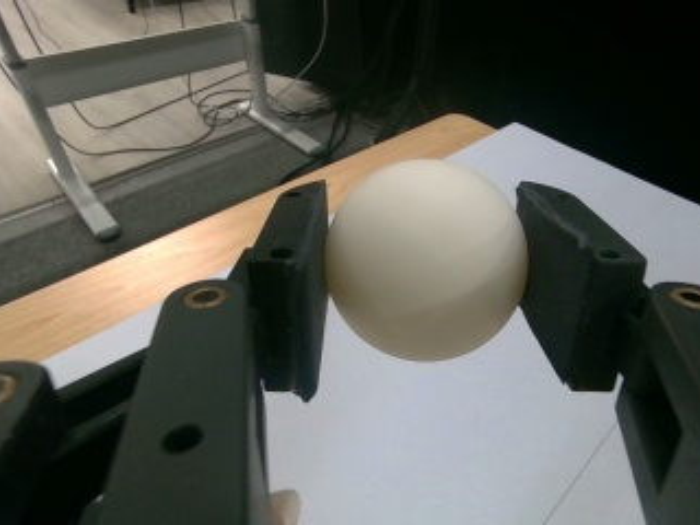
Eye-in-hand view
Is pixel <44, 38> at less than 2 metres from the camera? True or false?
false
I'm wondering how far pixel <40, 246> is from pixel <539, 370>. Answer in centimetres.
154.1
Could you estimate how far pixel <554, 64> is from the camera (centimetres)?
125.3
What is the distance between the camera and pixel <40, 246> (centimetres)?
146.5
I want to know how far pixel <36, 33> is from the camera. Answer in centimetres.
274.2
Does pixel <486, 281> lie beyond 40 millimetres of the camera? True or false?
true
